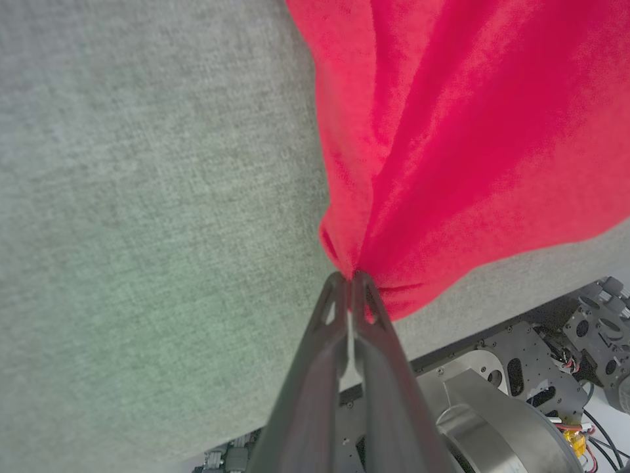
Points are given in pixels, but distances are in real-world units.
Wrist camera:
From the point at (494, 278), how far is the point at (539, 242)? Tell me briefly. Close to 26 mm.
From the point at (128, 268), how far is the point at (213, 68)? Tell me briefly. Close to 64 mm.
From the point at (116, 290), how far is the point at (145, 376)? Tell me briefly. Close to 34 mm.
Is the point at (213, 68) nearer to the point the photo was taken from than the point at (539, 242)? Yes.
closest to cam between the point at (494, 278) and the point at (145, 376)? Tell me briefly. Closer: the point at (145, 376)
